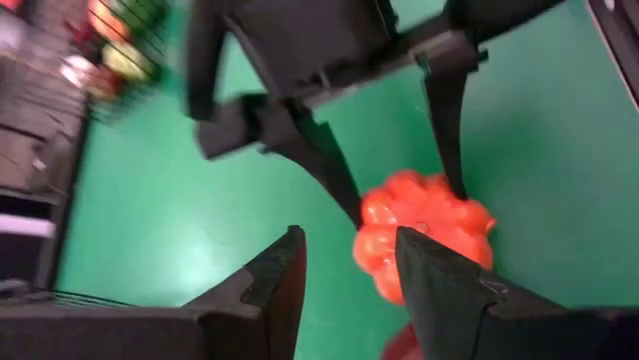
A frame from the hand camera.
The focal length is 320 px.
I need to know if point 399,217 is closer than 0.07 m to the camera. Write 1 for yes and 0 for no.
0
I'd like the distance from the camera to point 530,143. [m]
0.210
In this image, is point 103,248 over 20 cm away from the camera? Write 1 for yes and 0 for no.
1
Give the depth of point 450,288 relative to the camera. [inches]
2.7
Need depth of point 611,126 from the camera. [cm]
19.0
